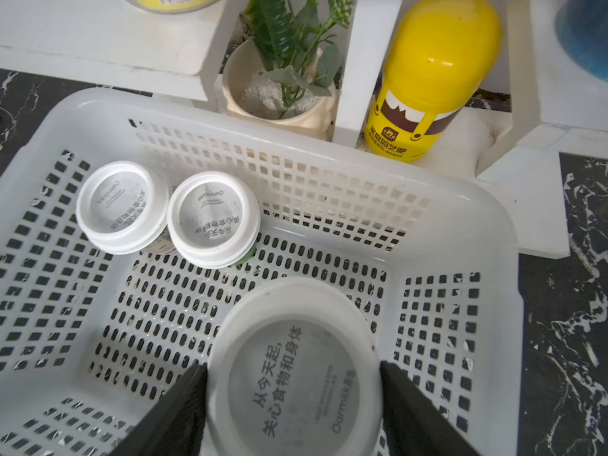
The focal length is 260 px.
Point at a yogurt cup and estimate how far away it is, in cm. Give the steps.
Pixel: (295, 398)
Opposite edges: (208, 366), (379, 366)
Size in the image = 379 - 208 = 171 px
True size ≈ 5.8 cm
Depth = focal length · true size / size in the image = 260 · 5.8 / 171 = 8.8 cm
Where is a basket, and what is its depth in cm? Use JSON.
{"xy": [453, 197], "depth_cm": 17.5}
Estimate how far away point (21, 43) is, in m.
0.14
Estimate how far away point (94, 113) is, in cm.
20.7
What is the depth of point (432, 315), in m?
0.20
